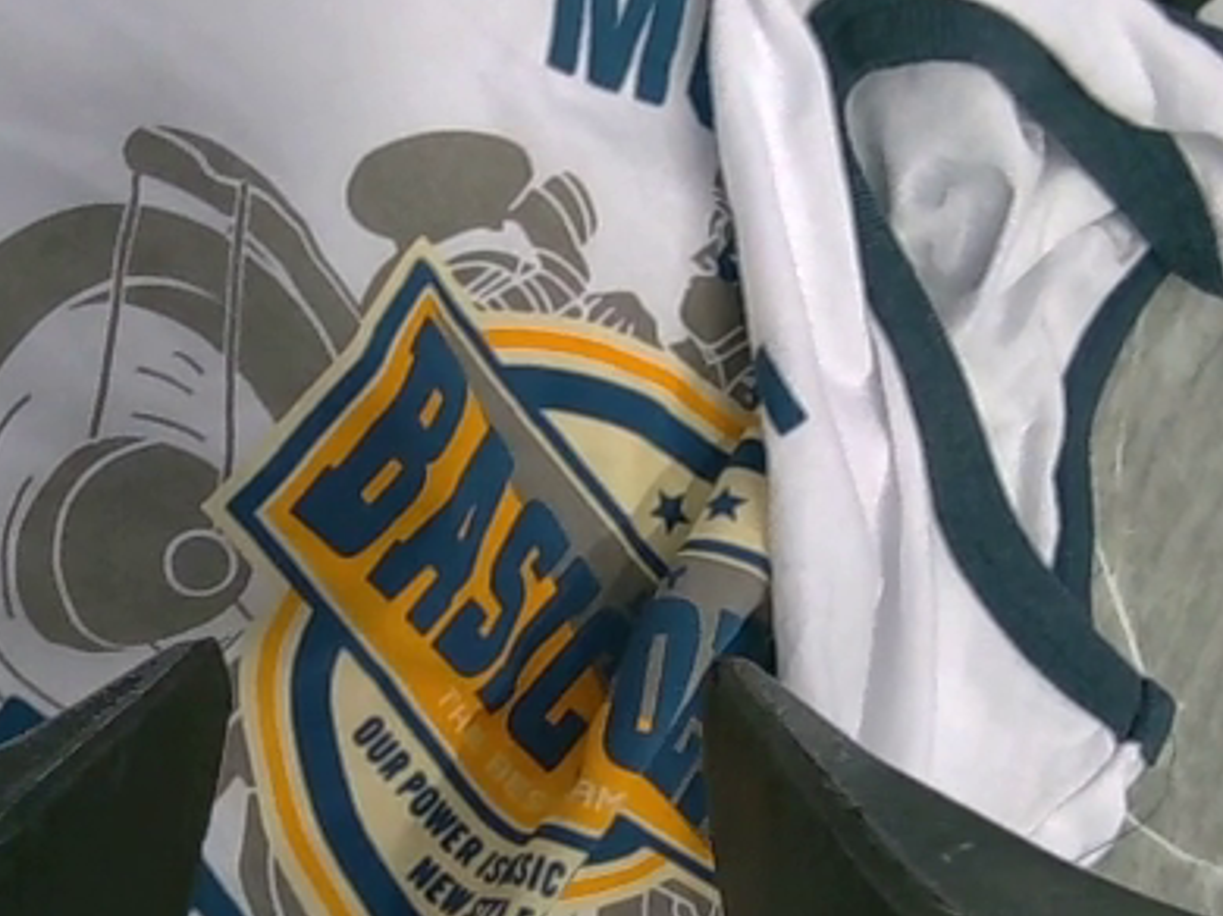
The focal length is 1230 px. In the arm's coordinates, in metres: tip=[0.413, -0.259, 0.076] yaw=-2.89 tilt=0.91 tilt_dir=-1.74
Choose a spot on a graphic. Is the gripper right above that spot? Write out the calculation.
Graphic: pixel (468, 607)
Where the gripper would land: (331, 626)
Offset right in the image ~ 0.024 m
Offset up in the image ~ 0.002 m
Image right, in the arm's axes = (cos(yaw), sin(yaw)) = (cos(-2.89), sin(-2.89)) = (-0.969, -0.249)
Image up, in the arm's axes = (-sin(yaw), cos(yaw)) = (0.249, -0.969)
Move = offset right * image right + offset up * image up = 0.024 * (-0.969, -0.249) + 0.002 * (0.249, -0.969) = (-0.023, -0.008) m
Target = tip + move = (0.413, -0.259) + (-0.023, -0.008) = (0.390, -0.267) m
Distance to move = sqrt((-0.023)**2 + (-0.008)**2) = 0.024 m
Lined up (within 0.02 m)? 0.024 >= 0.02, so no
